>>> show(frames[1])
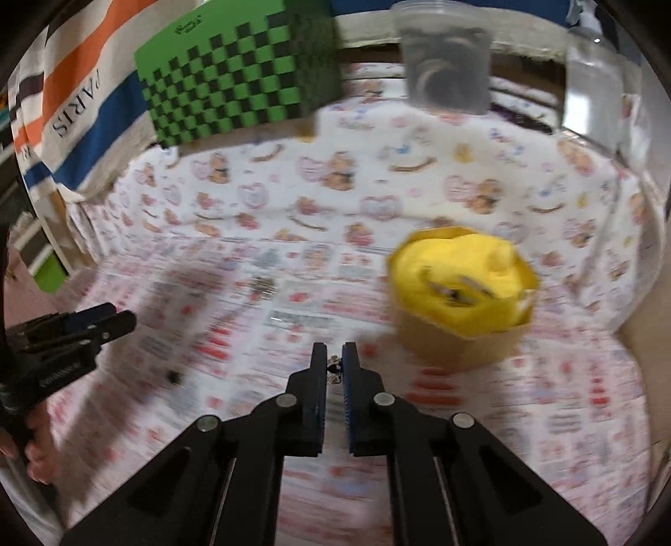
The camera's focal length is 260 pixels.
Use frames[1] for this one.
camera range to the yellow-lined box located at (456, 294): 18.1cm
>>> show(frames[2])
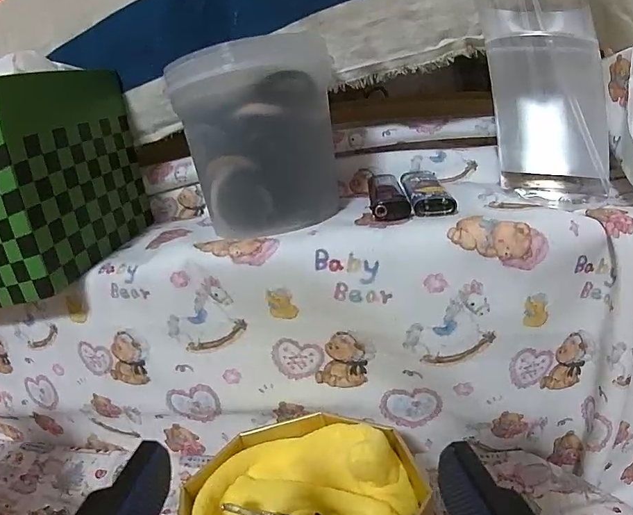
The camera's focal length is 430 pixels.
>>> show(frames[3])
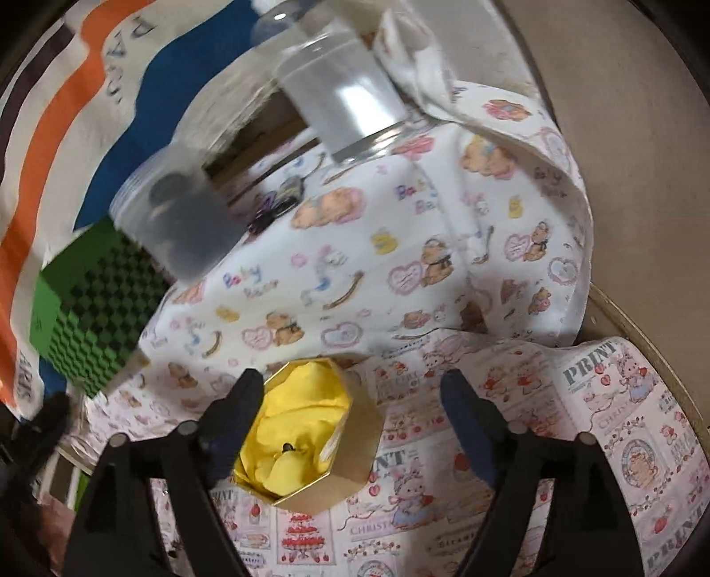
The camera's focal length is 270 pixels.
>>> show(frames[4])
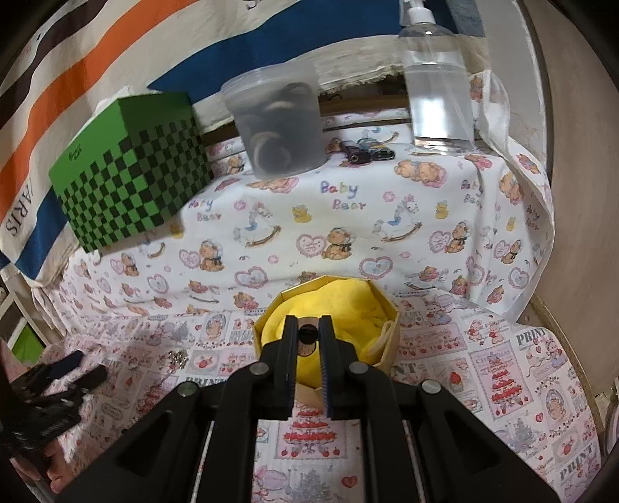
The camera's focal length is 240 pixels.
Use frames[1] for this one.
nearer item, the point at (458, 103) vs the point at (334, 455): the point at (334, 455)
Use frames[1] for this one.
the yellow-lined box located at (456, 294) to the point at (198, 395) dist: 21.2cm
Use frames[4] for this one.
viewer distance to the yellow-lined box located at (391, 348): 16.0cm
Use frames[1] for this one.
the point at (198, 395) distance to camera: 16.2cm
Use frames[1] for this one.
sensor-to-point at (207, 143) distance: 21.6cm
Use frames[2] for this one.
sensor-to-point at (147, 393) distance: 24.5cm
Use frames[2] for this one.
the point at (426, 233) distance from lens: 19.8cm
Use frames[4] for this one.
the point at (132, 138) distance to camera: 14.1cm
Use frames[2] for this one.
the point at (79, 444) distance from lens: 28.4cm
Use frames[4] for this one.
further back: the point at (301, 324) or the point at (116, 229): the point at (116, 229)
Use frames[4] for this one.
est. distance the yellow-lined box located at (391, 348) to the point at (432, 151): 18.5cm
